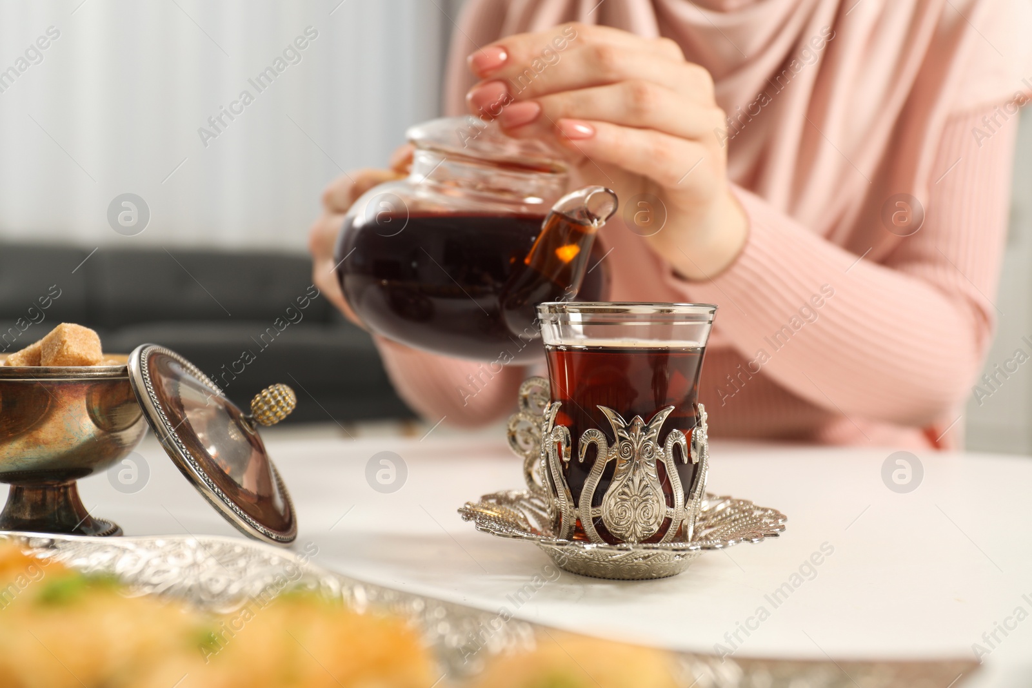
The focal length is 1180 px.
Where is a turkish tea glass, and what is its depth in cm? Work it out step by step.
Pixel: (624, 420)
Endpoints: (624, 541), (627, 302)
Size in the image = √((627 - 624)² + (541 - 302)²) = 239 px
Physical size ≈ 8.5 cm
Depth = focal length · physical size / size in the image = 1180 · 8.5 / 239 = 42.0 cm
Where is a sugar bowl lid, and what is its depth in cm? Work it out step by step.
Pixel: (216, 440)
Endpoints: (139, 345), (294, 538)
Size in the image = √((294 - 139)² + (538 - 345)²) = 248 px
Physical size ≈ 9.0 cm
Depth = focal length · physical size / size in the image = 1180 · 9.0 / 248 = 42.8 cm
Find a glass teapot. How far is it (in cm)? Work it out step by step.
Pixel: (472, 244)
Endpoints: (342, 284), (616, 199)
Size in the image = √((616 - 342)² + (284 - 199)²) = 287 px
Physical size ≈ 12.7 cm
Depth = focal length · physical size / size in the image = 1180 · 12.7 / 287 = 52.2 cm
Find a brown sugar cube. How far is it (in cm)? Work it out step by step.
Pixel: (71, 347)
Endpoints: (42, 347), (99, 345)
Size in the image = √((99 - 42)² + (347 - 345)²) = 57 px
Physical size ≈ 2.2 cm
Depth = focal length · physical size / size in the image = 1180 · 2.2 / 57 = 45.5 cm
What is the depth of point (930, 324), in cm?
72.8
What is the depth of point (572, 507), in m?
0.425
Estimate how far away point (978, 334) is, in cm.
76.6
